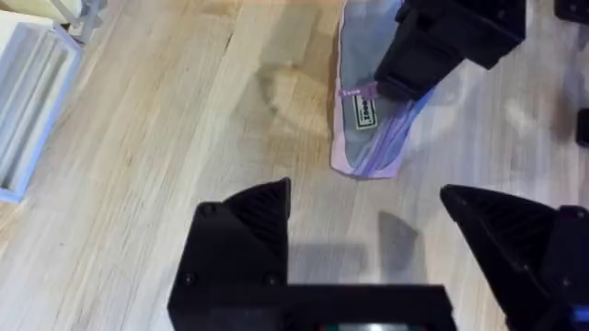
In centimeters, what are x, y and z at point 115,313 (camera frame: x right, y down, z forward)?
(-16.3, 13.4, 31.0)

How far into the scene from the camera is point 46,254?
32.4 cm

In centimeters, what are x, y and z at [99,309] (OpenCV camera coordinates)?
(-17.8, 13.0, 31.1)

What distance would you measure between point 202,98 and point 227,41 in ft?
0.261

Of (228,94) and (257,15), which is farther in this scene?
(257,15)

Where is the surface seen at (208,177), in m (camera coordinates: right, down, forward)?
(-0.087, 0.009, 0.350)

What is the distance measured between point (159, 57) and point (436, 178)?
0.340 meters

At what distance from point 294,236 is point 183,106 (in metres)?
0.188

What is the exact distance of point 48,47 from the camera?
35.7 cm

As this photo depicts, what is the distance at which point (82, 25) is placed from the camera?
1.275 ft

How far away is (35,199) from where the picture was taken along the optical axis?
33.9cm

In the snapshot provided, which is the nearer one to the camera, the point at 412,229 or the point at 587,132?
the point at 412,229

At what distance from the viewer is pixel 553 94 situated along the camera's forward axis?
389mm

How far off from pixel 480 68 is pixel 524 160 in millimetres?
118

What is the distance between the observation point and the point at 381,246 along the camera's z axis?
333mm

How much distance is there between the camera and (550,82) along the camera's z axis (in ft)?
1.291

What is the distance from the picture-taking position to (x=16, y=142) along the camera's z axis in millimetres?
340

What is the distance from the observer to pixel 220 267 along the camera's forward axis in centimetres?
12.4

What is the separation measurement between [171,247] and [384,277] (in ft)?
0.686

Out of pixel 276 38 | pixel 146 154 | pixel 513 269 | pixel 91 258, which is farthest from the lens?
pixel 276 38

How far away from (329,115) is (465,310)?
23.6 cm

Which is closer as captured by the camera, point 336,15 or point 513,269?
point 513,269

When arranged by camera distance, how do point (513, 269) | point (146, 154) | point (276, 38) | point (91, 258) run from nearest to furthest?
point (513, 269), point (91, 258), point (146, 154), point (276, 38)
